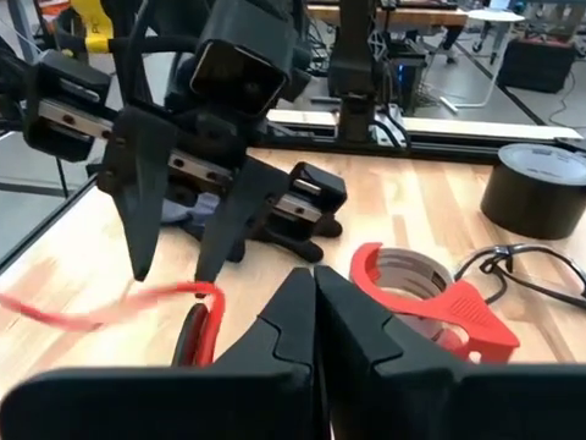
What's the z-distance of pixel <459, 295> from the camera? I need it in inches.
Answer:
12.0 inches or so.
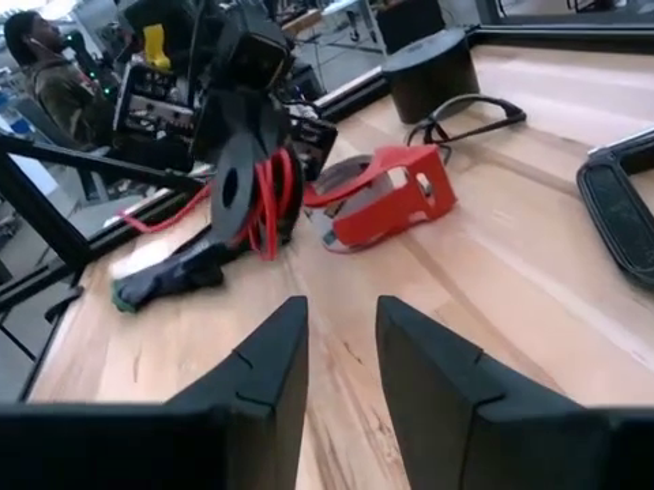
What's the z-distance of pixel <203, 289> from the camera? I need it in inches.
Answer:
18.3 inches or so.
